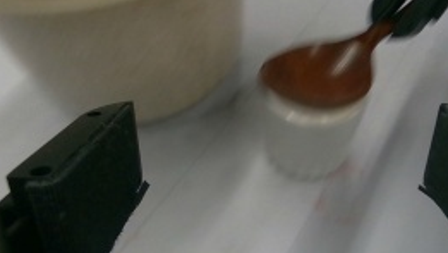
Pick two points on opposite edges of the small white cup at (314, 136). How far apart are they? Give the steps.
Physical span: about 5.3 cm
Edges: (266, 132), (350, 140)
Span in the image = sqrt((350 - 266)^2 + (140 - 132)^2) = 84 px
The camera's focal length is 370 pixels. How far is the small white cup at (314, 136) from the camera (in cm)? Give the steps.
Distance = focal length * physical span / span in the image = 370 * 5.3 / 84 = 23.3 cm
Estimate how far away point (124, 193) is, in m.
0.093
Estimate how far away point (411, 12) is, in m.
0.193
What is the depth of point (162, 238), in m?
0.247
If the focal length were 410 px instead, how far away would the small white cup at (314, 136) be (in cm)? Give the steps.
Distance = focal length * physical span / span in the image = 410 * 5.3 / 84 = 25.9 cm
